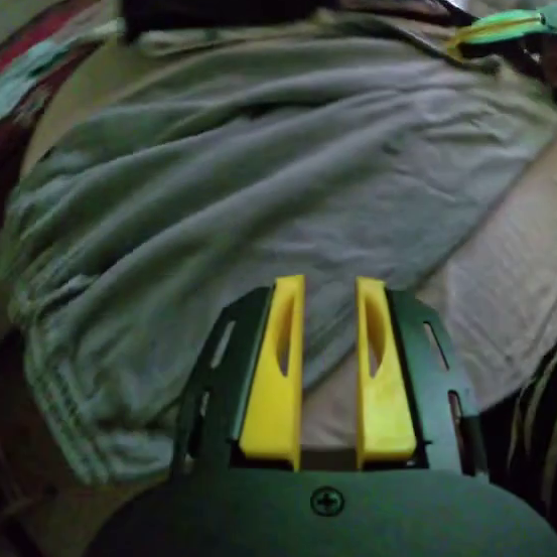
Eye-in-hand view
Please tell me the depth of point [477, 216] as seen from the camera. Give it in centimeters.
About 26.1 cm from the camera.
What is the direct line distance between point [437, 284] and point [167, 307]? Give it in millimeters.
Just about 245 mm.
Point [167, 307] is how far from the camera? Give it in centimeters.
The camera is 22.4 cm from point [167, 307].
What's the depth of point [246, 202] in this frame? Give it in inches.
It's about 9.5 in away.
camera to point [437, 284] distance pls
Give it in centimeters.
Depth: 24.4 cm.
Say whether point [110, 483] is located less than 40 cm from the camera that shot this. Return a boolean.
True
